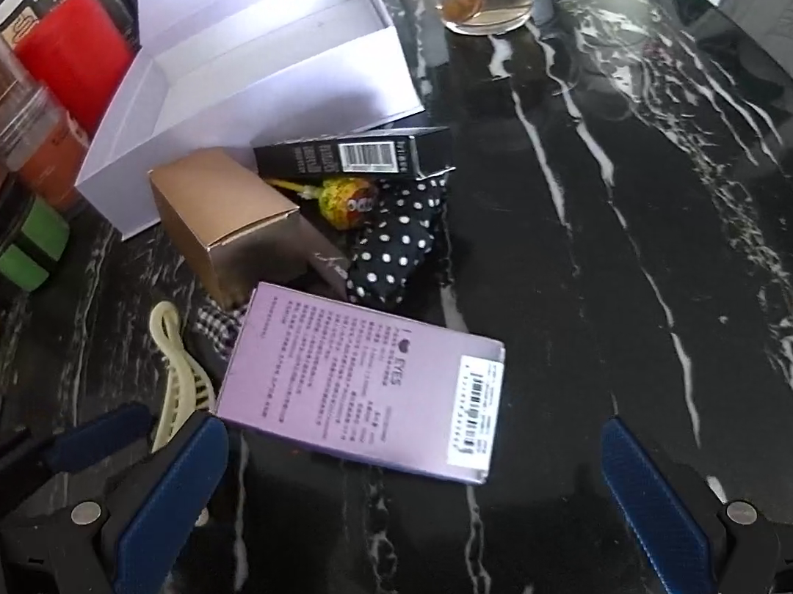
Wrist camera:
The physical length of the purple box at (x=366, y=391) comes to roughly 9.0cm.
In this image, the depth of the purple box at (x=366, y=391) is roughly 14.1cm.
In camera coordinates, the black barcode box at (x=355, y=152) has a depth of 18.4cm.
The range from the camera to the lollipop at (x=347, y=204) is 20.0cm.
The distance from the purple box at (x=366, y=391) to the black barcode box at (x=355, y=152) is 9.9cm.
